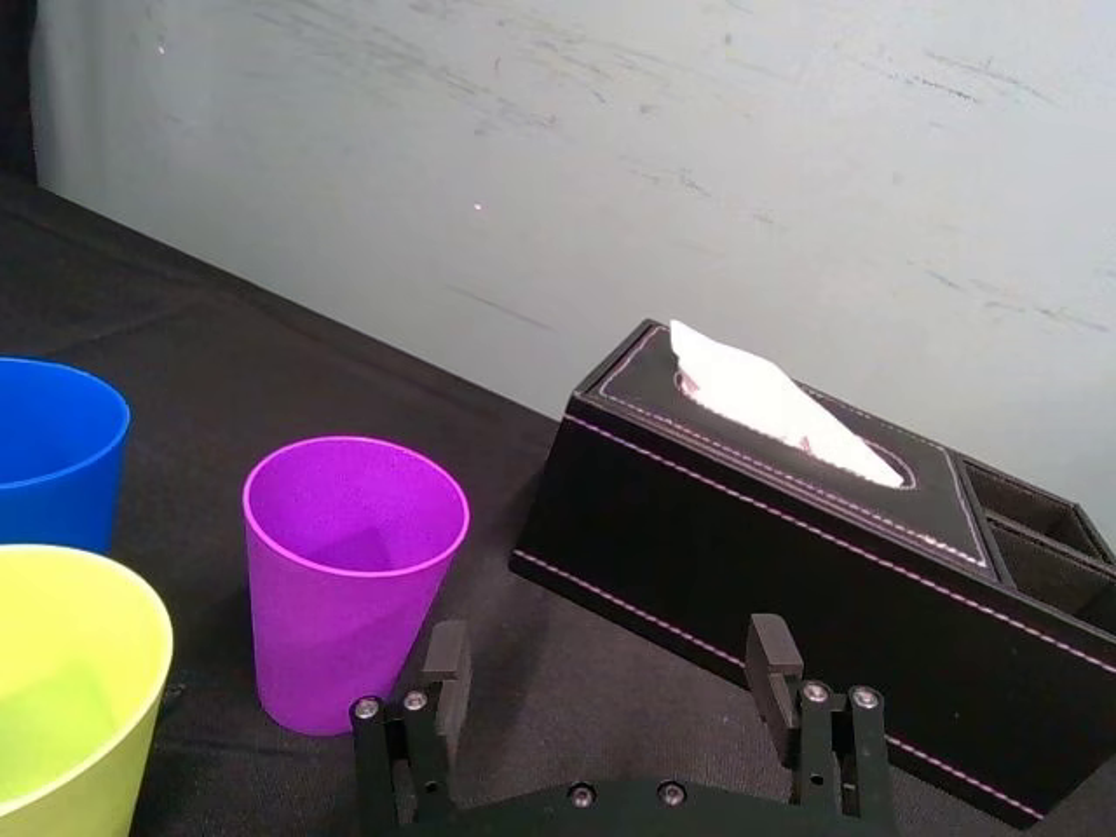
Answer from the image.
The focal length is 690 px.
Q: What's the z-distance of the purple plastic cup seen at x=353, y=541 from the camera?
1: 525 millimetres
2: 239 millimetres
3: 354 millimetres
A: 2
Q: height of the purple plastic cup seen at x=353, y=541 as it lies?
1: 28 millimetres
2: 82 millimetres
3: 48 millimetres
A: 2
